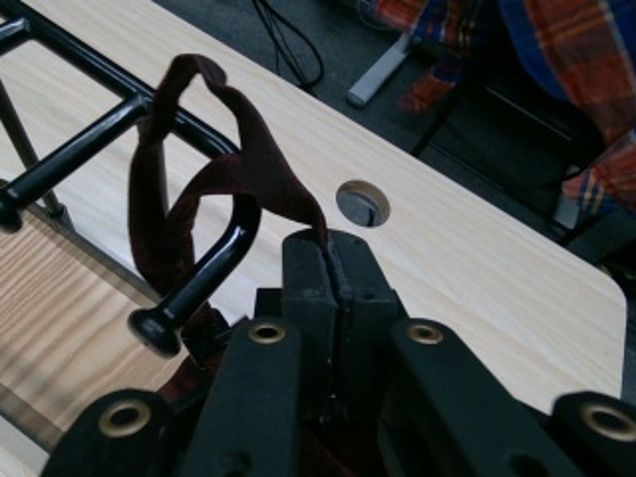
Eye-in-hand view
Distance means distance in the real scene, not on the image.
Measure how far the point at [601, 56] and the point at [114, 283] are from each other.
around 34.7 inches
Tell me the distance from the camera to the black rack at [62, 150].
around 4.1 inches
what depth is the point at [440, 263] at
around 14.6 inches
